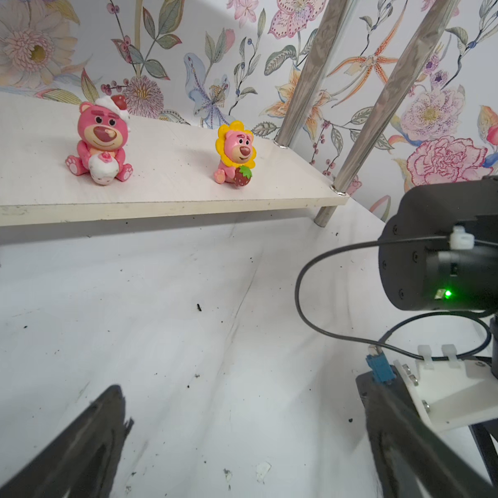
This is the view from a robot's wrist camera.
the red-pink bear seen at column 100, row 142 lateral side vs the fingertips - left
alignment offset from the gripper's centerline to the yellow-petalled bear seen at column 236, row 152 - 0.007 m left / 0.030 m up
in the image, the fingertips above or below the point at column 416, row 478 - above
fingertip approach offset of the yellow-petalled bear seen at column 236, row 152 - 0.260 m
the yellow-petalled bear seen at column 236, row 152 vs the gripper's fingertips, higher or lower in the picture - higher
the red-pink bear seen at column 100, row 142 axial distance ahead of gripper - 0.173 m
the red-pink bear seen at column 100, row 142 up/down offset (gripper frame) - 0.054 m up
